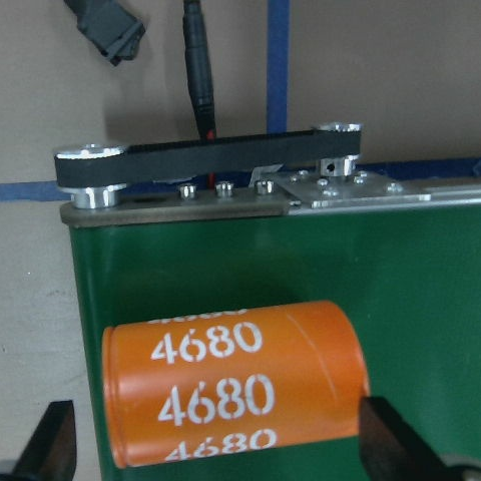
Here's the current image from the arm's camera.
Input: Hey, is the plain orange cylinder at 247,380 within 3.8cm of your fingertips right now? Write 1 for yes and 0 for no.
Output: 1
